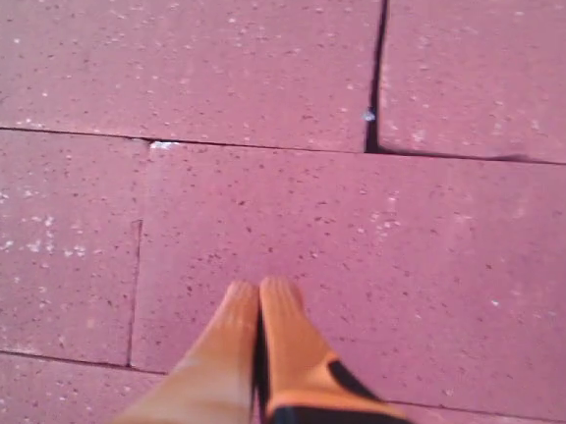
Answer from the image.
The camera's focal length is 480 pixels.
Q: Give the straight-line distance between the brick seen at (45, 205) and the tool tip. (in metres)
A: 0.182 meters.
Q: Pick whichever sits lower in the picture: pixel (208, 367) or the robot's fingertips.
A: Pixel (208, 367).
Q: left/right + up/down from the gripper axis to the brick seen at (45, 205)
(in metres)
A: 0.114 meters left, 0.028 meters down.
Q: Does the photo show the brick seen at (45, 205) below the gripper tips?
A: No.
